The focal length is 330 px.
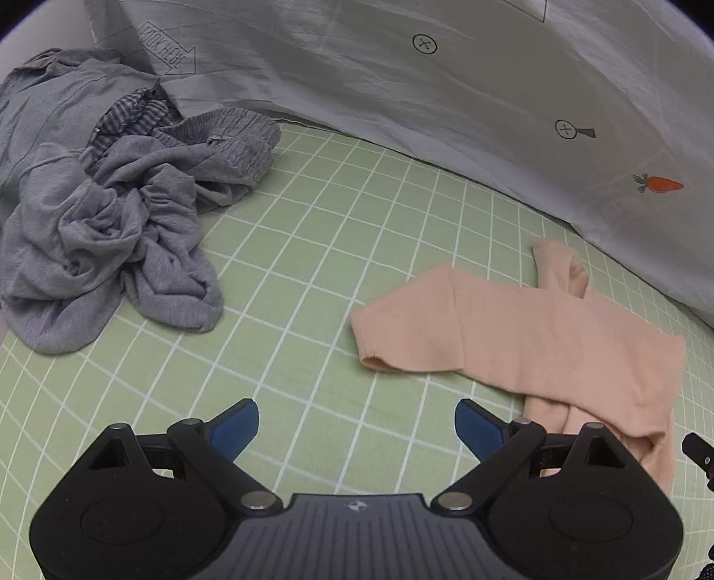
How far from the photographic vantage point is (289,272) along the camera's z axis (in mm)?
282

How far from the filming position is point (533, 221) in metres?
0.377

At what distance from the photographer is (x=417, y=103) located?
350 mm

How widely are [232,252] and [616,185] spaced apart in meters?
0.459

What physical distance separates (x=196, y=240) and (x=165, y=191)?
0.191ft

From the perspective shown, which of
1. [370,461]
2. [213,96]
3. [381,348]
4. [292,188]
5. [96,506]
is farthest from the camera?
[213,96]

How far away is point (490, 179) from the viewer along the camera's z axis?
1.264 feet

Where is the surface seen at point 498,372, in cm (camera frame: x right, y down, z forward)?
(11.8, 3.8, 25.7)

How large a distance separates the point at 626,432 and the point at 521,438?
23.2 centimetres

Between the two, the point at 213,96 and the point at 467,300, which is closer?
the point at 467,300

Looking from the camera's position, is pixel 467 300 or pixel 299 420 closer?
pixel 299 420

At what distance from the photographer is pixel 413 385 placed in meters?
0.247

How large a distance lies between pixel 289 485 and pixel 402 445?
0.083 metres

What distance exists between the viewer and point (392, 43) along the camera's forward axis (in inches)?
11.21

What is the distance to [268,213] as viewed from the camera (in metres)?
0.316

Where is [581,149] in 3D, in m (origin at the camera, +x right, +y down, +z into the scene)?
(0.271, -0.213, 0.290)

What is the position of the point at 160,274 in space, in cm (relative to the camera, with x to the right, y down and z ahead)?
(-15.6, -4.1, 23.0)

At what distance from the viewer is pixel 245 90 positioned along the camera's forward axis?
1.266 feet

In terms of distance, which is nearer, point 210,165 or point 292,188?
point 210,165

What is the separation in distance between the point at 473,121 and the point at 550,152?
0.344ft

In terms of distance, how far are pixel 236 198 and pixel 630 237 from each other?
0.522 m

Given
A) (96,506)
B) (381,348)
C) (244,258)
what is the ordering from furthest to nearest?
(244,258) → (381,348) → (96,506)

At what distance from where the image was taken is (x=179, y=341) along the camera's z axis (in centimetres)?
23.7
